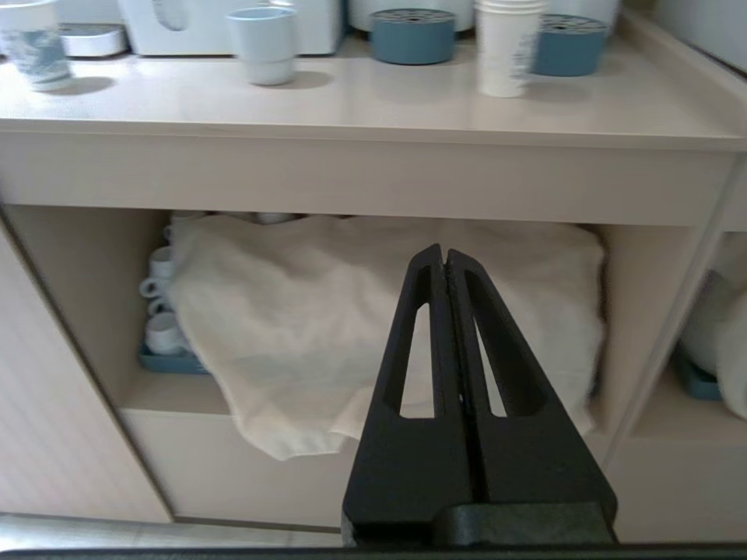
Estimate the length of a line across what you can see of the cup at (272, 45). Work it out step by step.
Real size ~ 7.1 cm
Opposite edges: (232, 46), (295, 45)
Size in pixels = sqrt((295 - 232)**2 + (46 - 45)**2) = 63 px
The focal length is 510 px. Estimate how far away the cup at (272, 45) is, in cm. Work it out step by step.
Distance from the camera = focal length * real size / size in pixels = 510 * 7.1 / 63 = 57.5 cm
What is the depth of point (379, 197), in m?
0.554
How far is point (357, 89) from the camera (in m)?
0.596
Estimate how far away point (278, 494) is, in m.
0.970
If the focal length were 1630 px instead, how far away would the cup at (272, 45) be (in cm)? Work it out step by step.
Distance from the camera = focal length * real size / size in pixels = 1630 * 7.1 / 63 = 183.7 cm
